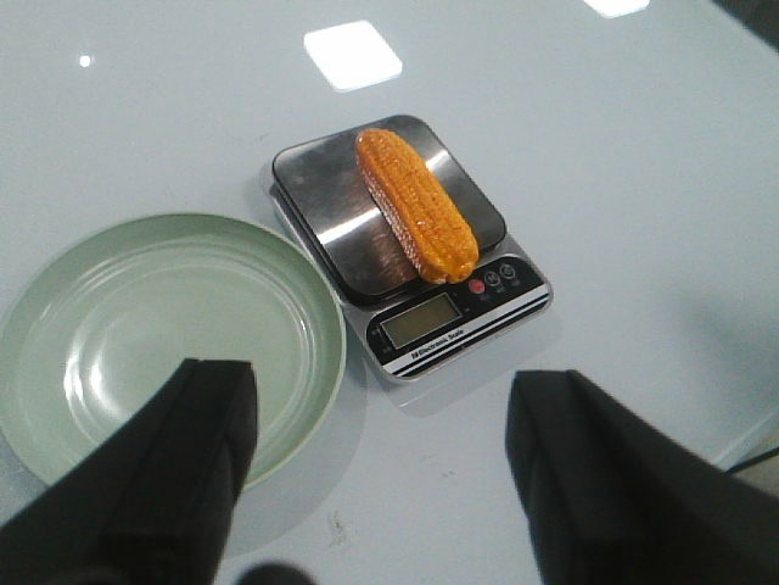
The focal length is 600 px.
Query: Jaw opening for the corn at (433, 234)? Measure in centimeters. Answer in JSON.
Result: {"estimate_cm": 4.2}
